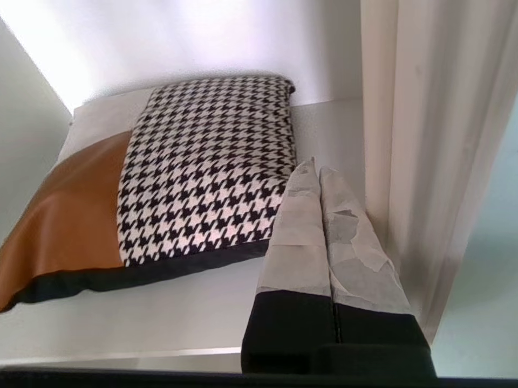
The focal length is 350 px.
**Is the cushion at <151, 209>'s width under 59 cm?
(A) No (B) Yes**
(B)

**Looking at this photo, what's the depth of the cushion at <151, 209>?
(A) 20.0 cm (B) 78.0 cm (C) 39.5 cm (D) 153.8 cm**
(C)

